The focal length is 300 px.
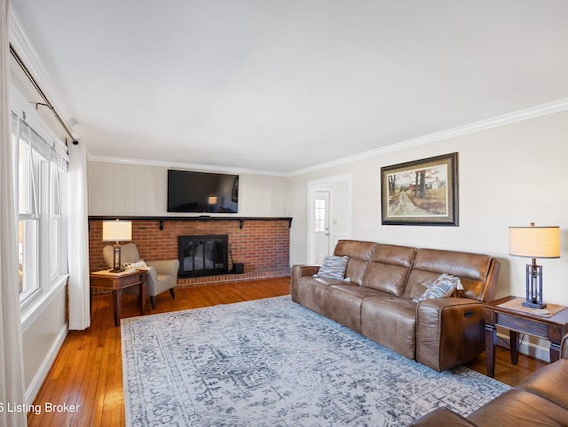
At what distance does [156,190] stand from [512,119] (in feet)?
18.0

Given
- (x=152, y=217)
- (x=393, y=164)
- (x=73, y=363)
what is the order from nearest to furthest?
(x=73, y=363) → (x=393, y=164) → (x=152, y=217)

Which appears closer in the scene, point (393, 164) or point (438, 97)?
point (438, 97)

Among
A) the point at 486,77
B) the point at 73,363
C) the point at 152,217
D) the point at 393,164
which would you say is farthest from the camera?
the point at 152,217

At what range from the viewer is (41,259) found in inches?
106

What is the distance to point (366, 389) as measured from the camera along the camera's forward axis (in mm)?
2270

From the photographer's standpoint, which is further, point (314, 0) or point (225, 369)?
point (225, 369)

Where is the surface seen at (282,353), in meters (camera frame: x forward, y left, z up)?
(2.87, 0.02, -1.34)

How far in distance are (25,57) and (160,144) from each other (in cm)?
248

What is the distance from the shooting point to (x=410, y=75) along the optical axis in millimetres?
2212

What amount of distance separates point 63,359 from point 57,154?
1993 mm

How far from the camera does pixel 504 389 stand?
227 cm

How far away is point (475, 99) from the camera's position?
264cm

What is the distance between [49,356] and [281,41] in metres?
3.17

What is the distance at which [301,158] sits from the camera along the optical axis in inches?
209

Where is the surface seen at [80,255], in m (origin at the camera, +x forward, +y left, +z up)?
(3.51, 2.38, -0.49)

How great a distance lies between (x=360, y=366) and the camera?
2.62 m

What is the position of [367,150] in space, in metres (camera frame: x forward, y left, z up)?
(4.61, -1.30, 0.97)

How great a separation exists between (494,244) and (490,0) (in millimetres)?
2521

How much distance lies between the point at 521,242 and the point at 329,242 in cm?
524

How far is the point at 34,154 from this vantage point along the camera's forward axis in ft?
8.75

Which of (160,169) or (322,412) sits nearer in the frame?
(322,412)

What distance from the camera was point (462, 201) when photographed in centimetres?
346
